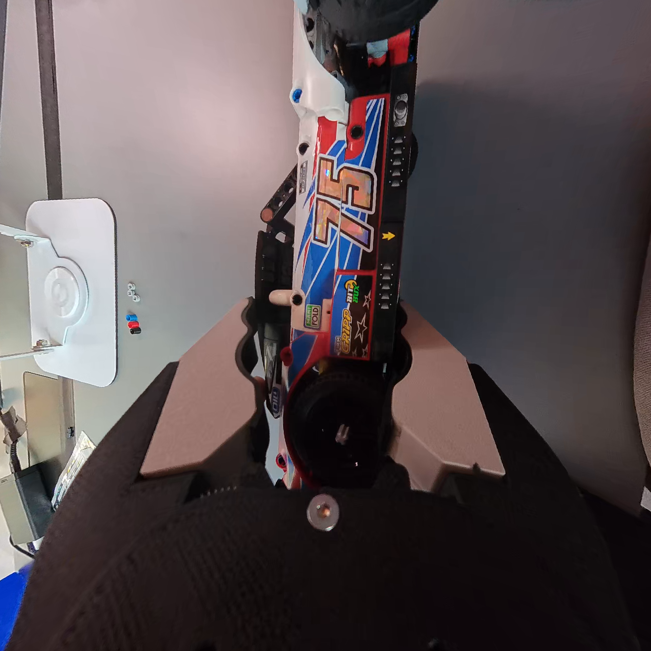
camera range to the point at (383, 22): 8 cm
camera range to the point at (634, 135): 16 cm
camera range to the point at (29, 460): 42 cm
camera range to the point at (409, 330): 11 cm
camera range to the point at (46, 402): 39 cm
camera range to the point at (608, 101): 16 cm
